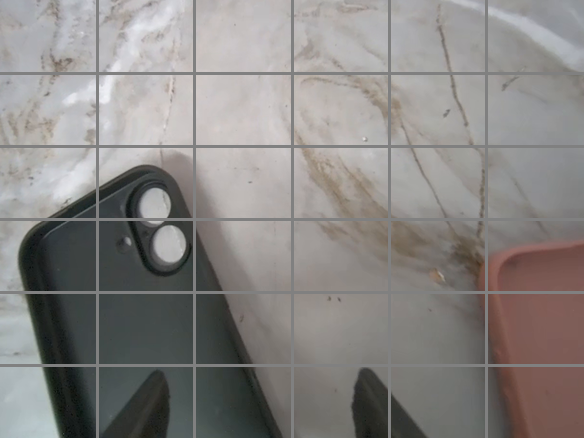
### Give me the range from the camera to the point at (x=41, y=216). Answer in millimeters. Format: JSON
{"result_mm": 140}

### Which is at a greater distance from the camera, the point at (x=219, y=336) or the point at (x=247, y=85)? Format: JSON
{"result": "point at (x=247, y=85)"}

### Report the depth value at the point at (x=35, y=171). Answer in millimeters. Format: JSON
{"result_mm": 144}

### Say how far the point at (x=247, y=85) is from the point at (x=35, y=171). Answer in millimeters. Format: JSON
{"result_mm": 108}

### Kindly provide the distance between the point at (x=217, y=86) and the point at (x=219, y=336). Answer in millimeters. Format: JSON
{"result_mm": 104}

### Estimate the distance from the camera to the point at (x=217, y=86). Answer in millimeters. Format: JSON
{"result_mm": 149}

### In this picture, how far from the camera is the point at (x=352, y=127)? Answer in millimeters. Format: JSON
{"result_mm": 143}

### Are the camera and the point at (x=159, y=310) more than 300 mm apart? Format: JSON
{"result": false}

